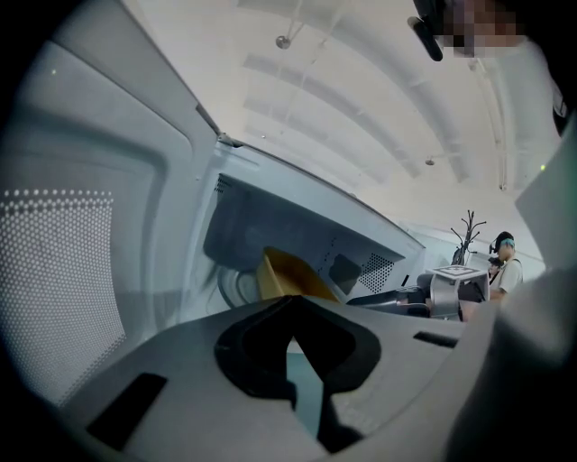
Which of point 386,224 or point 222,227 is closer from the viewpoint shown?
point 386,224

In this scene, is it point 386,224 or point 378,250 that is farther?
point 378,250

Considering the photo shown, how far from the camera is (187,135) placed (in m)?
0.06

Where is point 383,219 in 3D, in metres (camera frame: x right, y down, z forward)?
(0.118, -0.013, 0.153)

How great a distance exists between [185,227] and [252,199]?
27.4cm

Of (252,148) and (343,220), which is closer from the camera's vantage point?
(252,148)

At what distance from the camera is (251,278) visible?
0.29 m

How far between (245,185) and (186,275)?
0.11 meters

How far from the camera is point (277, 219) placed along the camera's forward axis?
0.39m

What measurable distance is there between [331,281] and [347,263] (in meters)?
0.07

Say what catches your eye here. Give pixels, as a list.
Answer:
- high white ceiling (361, 116)

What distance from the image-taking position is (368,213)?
14.7cm

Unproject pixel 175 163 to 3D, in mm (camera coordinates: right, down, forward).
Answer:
(-70, -40, 63)

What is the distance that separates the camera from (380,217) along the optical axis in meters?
0.15

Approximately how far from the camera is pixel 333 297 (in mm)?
191

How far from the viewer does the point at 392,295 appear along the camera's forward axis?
133mm

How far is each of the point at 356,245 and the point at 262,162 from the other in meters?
0.28

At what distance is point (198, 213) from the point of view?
4.36 inches
